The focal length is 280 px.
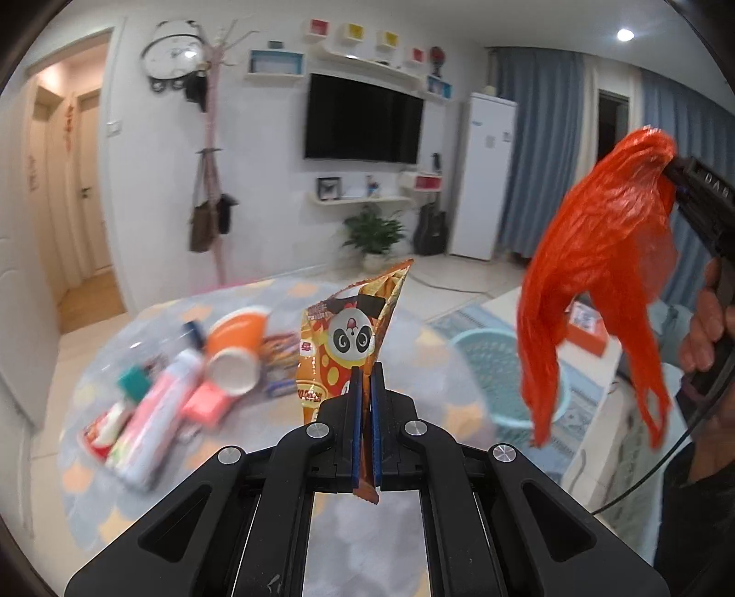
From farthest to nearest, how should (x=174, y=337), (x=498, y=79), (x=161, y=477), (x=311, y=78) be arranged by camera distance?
(x=498, y=79)
(x=311, y=78)
(x=174, y=337)
(x=161, y=477)

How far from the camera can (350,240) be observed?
2.272m

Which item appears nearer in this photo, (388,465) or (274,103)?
(388,465)

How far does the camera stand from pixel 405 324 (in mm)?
432

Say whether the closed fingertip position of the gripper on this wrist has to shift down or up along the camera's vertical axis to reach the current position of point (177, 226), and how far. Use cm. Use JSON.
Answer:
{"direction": "up", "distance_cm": 51.6}

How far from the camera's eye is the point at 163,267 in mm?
1458

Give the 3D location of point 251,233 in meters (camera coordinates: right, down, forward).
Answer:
(-0.783, -0.477, 1.752)

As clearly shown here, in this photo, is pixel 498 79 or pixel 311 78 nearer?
pixel 311 78

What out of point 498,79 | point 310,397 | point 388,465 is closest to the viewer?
point 388,465

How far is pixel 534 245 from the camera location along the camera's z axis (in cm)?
251.4

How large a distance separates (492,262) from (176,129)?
3.050m

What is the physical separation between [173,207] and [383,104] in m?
1.656

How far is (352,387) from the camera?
0.102 m

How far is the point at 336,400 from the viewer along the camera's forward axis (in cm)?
9.6

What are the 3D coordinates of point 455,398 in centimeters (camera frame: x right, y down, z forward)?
(10.5, 11.3, 31.5)

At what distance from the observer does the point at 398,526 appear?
0.603 ft

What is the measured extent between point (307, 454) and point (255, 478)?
0.056 feet

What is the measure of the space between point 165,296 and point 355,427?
1995 millimetres

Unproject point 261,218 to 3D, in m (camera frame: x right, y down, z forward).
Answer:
(-0.713, -0.574, 1.747)

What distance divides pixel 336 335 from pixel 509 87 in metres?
3.402

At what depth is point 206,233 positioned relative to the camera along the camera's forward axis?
51.87 inches

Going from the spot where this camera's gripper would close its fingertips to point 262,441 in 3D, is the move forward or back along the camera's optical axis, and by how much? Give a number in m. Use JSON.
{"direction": "forward", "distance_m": 0.117}

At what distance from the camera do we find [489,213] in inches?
98.68

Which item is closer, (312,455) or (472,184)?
(312,455)

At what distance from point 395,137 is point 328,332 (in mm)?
2317

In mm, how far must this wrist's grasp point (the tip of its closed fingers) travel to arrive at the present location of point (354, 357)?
14

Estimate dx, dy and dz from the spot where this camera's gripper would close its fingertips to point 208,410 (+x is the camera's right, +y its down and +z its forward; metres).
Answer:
(-0.161, 0.072, 0.109)
